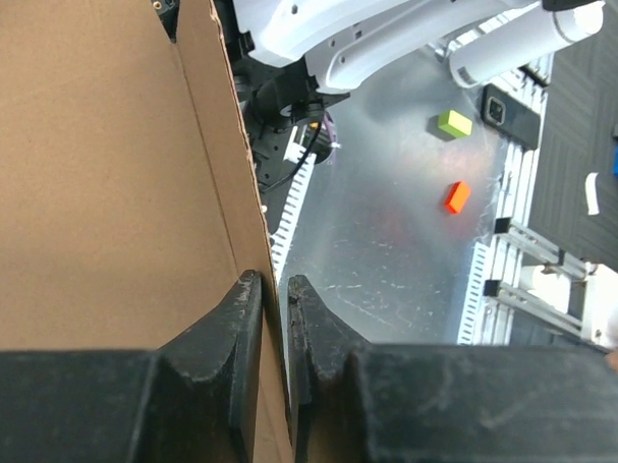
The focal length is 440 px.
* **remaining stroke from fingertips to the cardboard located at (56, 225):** 4 centimetres
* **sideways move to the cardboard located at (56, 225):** 9 centimetres left
